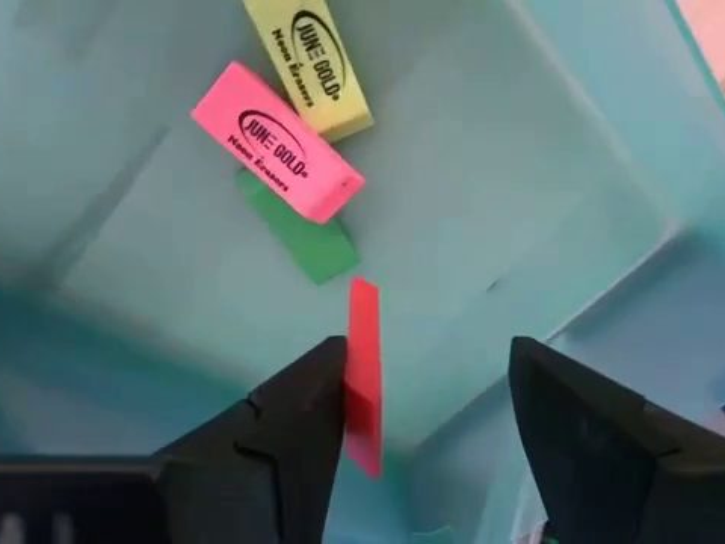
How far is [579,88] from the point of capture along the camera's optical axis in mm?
167

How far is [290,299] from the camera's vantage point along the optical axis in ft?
0.647

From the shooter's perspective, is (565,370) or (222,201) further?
(222,201)

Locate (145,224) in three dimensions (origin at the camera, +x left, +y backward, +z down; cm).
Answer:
(7.3, -17.0, -1.6)

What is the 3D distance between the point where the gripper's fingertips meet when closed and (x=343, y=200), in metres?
0.067

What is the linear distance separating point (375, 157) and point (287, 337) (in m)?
0.086

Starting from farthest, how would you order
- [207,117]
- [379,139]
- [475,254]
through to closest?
[475,254] > [379,139] > [207,117]

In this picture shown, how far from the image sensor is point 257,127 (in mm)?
140

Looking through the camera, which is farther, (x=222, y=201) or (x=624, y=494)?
(x=222, y=201)

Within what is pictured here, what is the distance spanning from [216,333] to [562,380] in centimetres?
15.2

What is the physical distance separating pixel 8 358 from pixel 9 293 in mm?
23

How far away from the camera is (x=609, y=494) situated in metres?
0.066

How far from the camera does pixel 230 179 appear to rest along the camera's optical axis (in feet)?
0.540

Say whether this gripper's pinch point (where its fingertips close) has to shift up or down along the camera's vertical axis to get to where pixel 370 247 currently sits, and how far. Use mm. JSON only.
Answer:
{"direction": "up", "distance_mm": 30}

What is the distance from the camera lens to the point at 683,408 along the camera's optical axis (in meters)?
0.181

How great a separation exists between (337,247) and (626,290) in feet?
0.448

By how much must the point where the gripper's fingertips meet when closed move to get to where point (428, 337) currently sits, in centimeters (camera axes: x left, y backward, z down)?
(-1.3, -11.2, 1.0)

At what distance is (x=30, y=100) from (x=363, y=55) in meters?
0.095

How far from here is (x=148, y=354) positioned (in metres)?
0.202

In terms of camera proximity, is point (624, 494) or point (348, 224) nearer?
point (624, 494)

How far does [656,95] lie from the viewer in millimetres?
173

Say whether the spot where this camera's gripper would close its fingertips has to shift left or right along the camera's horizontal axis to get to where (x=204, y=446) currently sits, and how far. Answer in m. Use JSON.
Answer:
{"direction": "left", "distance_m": 0.036}

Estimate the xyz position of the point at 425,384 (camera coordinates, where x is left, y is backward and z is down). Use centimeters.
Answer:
(-3.1, -23.8, 5.5)

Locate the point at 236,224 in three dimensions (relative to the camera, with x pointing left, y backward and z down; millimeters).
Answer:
(44, -175, -17)

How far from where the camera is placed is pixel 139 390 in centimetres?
19.2

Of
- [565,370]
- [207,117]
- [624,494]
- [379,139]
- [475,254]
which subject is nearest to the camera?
[624,494]

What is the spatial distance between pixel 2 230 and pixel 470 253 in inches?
6.41
